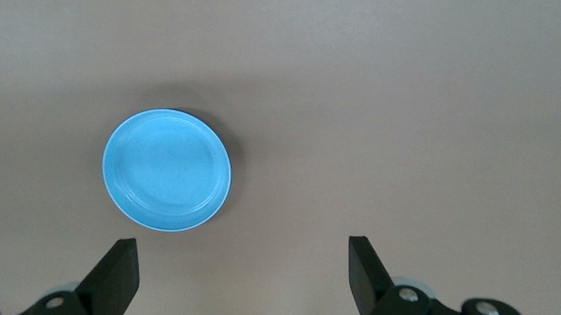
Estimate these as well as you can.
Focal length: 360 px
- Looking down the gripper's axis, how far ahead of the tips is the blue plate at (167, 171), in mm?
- The blue plate at (167, 171) is 400 mm ahead.
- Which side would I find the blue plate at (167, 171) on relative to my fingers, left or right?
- That's left.
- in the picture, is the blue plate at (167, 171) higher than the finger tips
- Yes.
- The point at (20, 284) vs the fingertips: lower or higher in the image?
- The point at (20, 284) is lower in the image.
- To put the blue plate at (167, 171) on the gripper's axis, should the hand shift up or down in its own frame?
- Go down.
